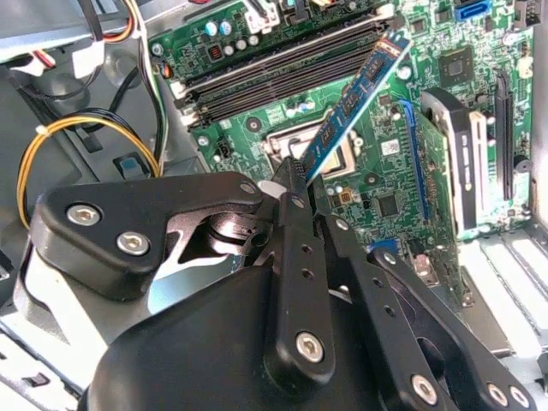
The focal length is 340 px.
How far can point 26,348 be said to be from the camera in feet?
0.63

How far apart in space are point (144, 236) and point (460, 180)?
0.613 feet

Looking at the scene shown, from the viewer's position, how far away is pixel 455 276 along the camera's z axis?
0.819ft

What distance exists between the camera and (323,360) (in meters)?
0.06

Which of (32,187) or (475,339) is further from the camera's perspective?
(32,187)

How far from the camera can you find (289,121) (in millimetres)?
260

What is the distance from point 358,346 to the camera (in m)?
0.08

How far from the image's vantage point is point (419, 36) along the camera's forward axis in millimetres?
222

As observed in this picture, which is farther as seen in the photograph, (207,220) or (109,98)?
(109,98)

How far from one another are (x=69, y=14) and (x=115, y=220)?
0.14 m

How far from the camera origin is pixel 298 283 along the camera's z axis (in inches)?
3.19

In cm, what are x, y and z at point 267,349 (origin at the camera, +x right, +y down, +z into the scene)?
(-0.1, 2.9, 6.7)

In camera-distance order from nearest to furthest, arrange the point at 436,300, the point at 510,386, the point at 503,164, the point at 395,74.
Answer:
1. the point at 510,386
2. the point at 436,300
3. the point at 395,74
4. the point at 503,164

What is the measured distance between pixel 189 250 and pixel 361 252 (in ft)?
0.18

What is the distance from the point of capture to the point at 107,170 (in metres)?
0.31

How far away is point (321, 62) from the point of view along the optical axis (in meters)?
0.23

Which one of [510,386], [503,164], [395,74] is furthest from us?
[503,164]

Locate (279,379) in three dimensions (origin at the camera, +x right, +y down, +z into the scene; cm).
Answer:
(0.1, 3.3, 6.2)

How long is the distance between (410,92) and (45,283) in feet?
0.80

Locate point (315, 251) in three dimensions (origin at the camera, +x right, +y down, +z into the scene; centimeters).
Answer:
(1.2, 1.4, 9.7)

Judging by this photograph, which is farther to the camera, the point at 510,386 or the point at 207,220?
the point at 207,220

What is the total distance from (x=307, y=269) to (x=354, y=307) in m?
0.02

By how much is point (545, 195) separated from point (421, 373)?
0.890 ft
